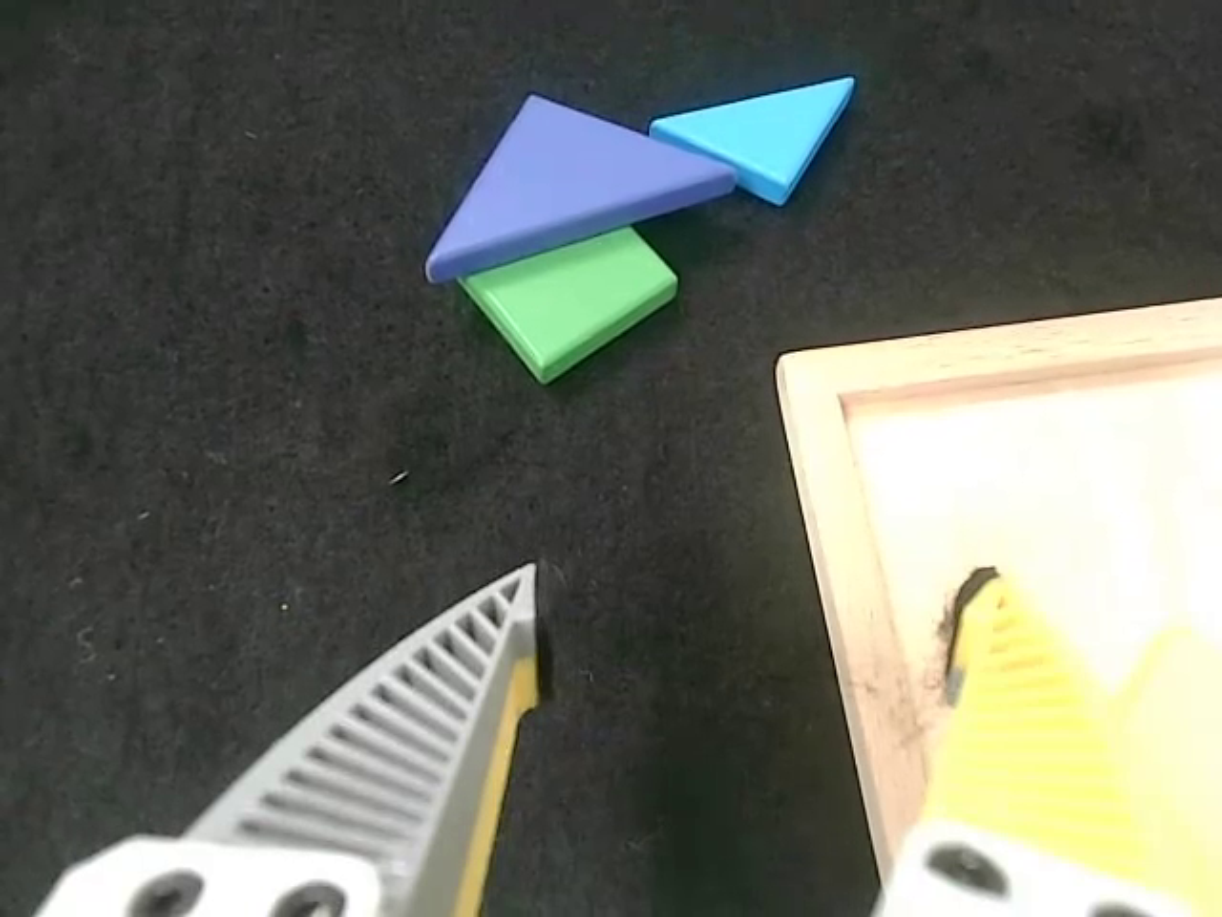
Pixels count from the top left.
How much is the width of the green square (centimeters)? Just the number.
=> 2.2
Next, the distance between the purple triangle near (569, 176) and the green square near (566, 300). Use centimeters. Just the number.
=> 2.5
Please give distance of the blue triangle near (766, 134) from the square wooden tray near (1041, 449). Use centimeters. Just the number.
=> 8.6
